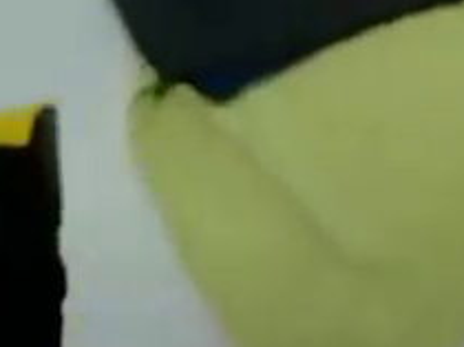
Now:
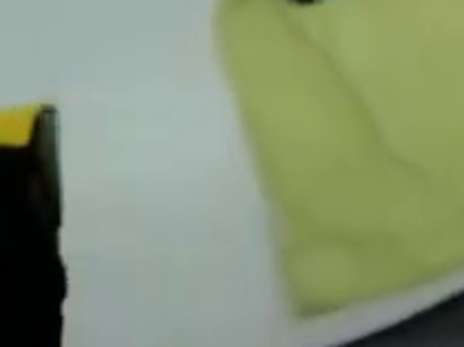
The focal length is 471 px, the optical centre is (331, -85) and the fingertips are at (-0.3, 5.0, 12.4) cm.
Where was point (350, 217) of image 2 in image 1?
[310, 332]
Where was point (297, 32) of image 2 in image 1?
[218, 137]
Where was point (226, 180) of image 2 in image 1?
[171, 309]
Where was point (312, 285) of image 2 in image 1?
out of view
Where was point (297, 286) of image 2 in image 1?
out of view
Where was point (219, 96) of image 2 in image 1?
[147, 223]
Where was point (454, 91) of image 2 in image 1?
[404, 173]
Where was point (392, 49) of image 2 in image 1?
[328, 138]
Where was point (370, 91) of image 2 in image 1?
[310, 192]
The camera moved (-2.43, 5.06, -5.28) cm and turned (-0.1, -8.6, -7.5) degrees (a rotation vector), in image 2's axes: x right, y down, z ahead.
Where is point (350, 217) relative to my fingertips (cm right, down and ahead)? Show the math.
Match in image 1: (310, 332)
Lens distortion: too large to triangulate
Depth: about 24.1 cm
Right of the camera: about 1.1 cm
Down from the camera: about 18.2 cm
Offset = (right, down, depth) - fingertips = (1.1, 18.2, 24.1) - (-0.3, 5.0, 12.4) = (1.4, 13.2, 11.7) cm
Between the fingers? no
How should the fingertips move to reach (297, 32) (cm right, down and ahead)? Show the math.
Match in image 1: (218, 137)
Lens distortion: too large to triangulate
Depth: about 33.6 cm
Right of the camera: about -2.5 cm
Down from the camera: about 8.5 cm
Offset = (right, down, depth) - fingertips = (-2.5, 8.5, 33.6) - (-0.3, 5.0, 12.4) = (-2.2, 3.5, 21.2) cm
Between the fingers? no
